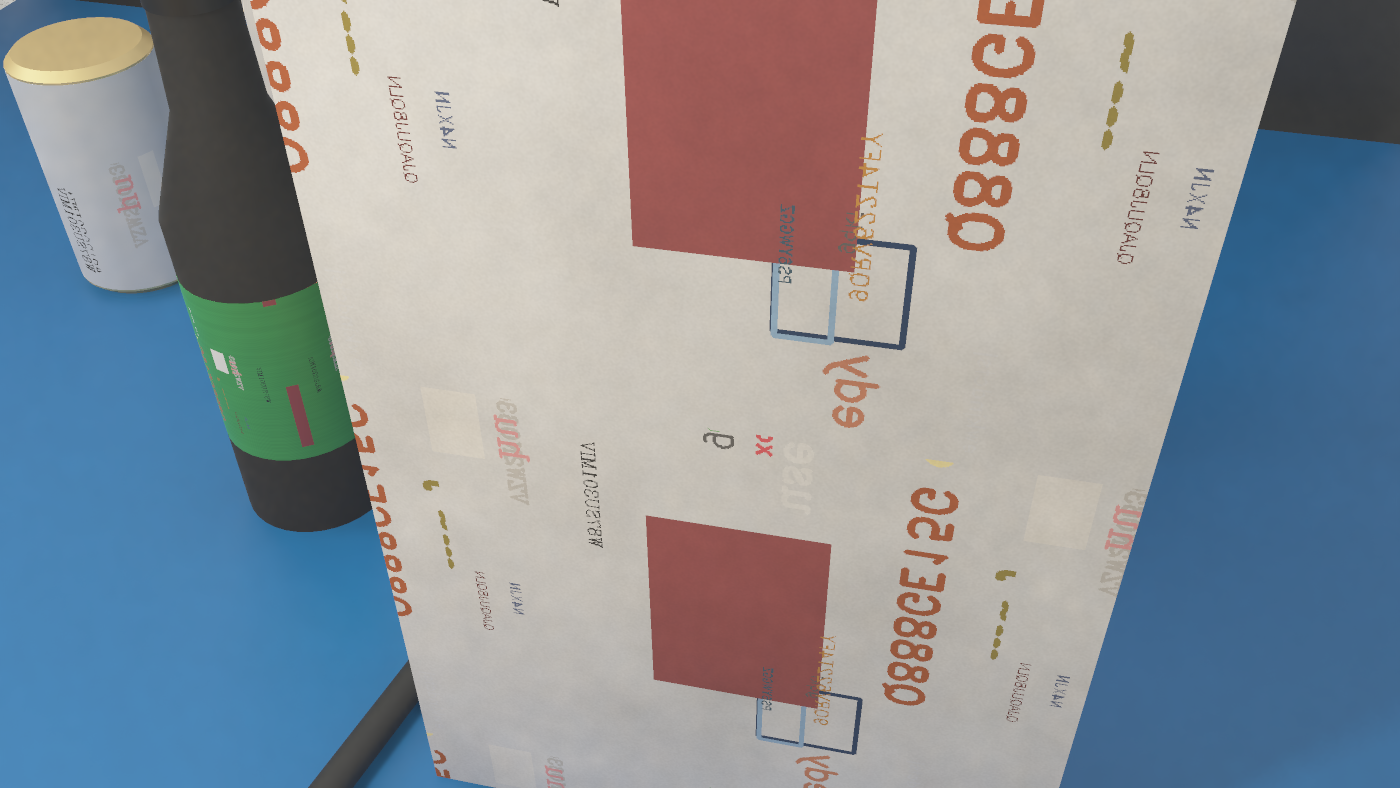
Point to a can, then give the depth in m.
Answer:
[99,143], 0.598 m

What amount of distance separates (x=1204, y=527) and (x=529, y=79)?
0.38 metres

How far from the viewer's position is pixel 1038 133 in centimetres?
24.2

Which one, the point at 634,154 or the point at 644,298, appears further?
the point at 644,298

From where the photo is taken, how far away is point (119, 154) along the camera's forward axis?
0.60 metres

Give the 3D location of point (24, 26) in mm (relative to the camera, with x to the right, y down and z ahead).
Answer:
(-474, -258, 904)

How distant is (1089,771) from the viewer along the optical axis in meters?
0.44

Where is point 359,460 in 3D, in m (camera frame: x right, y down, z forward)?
(-0.137, 0.027, 0.518)

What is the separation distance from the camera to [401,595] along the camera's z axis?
14.83 inches

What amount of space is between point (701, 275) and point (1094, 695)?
0.872 feet

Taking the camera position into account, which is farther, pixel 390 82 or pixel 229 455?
pixel 229 455

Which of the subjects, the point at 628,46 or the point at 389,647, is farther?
the point at 389,647

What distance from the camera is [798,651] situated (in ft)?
1.16

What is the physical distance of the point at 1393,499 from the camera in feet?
1.76

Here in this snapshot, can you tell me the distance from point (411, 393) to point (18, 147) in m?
0.58

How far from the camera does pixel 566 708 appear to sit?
395 millimetres

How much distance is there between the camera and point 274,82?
272 mm

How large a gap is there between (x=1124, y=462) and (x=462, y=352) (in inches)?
6.12
